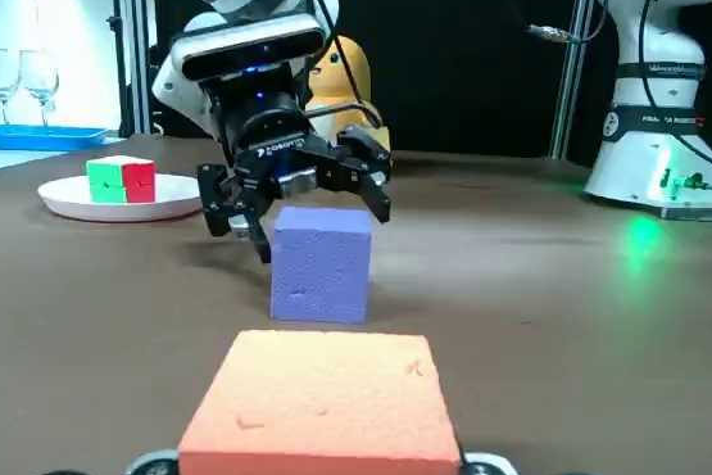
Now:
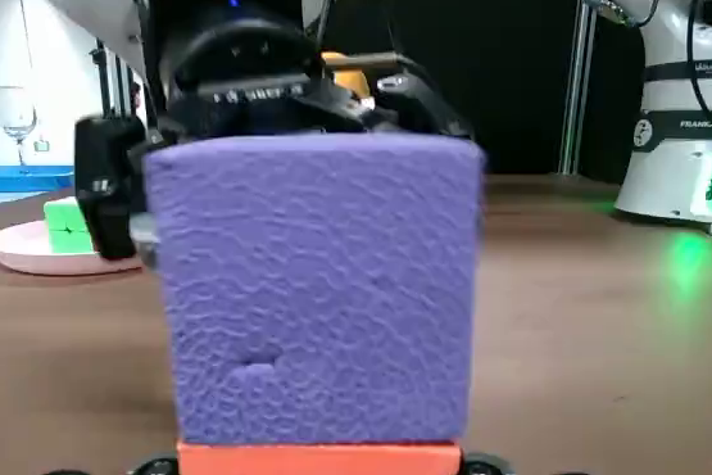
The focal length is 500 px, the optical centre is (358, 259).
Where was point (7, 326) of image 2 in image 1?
[68, 255]
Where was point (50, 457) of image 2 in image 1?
[122, 333]
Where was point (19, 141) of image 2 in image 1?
[42, 103]
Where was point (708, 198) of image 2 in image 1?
[662, 185]
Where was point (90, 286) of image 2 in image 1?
[127, 231]
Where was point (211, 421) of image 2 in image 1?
moved
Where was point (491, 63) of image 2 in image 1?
[490, 49]
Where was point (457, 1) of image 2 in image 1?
out of view
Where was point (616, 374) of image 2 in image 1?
[530, 308]
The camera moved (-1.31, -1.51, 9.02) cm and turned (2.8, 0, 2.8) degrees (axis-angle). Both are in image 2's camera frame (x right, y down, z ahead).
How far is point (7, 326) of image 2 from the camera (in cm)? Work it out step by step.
Match in image 1: (68, 255)
Lens distortion: small
Without the rotation = (68, 255) rotated by (-2.8, 0, -2.8) degrees = (68, 294)
Disparity in x = 68 − 7 = 61 px
Pixels from centre = 68 − 358 = -290 px
Depth = (focal length × move right − pixels from centre × move ahead) ÷ disparity = (500 × (-1.31) − (-290) × 9.02) ÷ 61 = (-655 − (-2615.8)) ÷ 61 = 1960.8 ÷ 61 = 32.1 cm
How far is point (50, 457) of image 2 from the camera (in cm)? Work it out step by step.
Match in image 1: (122, 333)
Lens distortion: small
Without the rotation = (122, 333) rotated by (-2.8, 0, -2.8) degrees = (124, 370)
Disparity in y = 370 − 457 = -87 px
Pixels from centre = 370 − 259 = 111 px
Depth = (focal length × move down − pixels from centre × move ahead) ÷ disparity = (500 × (-1.51) − 111 × 9.02) ÷ (-87) = (-755 − 1001.22) ÷ (-87) = -1756.22 ÷ (-87) = 20.2 cm
